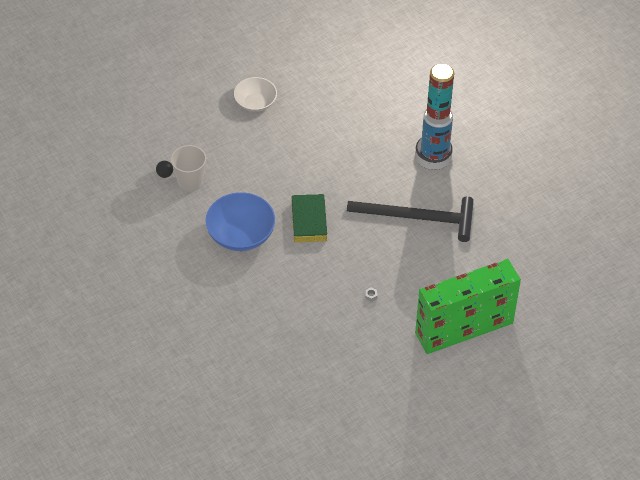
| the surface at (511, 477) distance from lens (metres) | 3.55 |
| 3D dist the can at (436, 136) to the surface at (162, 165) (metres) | 0.62 |
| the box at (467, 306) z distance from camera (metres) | 3.64 |
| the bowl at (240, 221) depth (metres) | 3.93 |
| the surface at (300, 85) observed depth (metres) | 4.19 |
